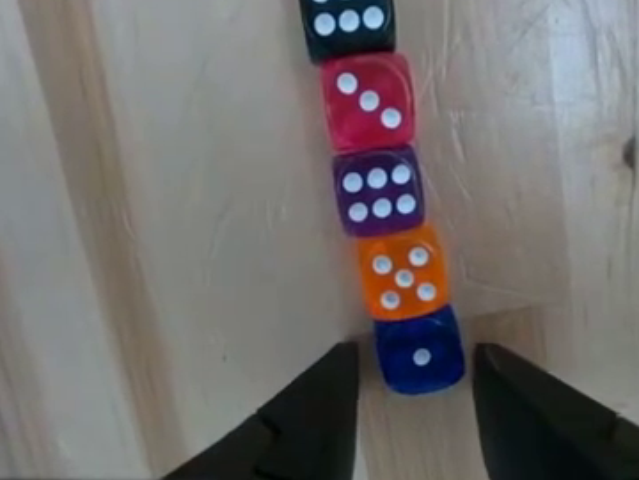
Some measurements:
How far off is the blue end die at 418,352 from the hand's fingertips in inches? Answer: 0.5 inches
